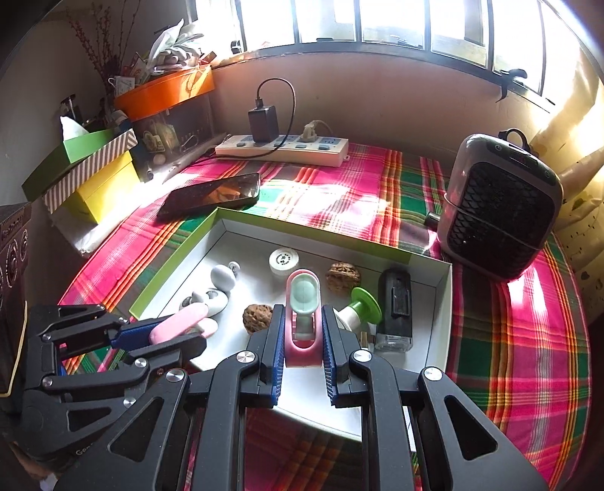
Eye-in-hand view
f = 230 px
<question>what is distance between the spot at 213,192 and the spot at 244,128
Measure in cm.</question>
<answer>34.2</answer>
<question>please estimate depth for the spot at 322,237
Measure in cm.</question>
<answer>20.7</answer>
<question>So how far away from us is the spot at 147,253 in this picture, in cm?</question>
<answer>26.0</answer>
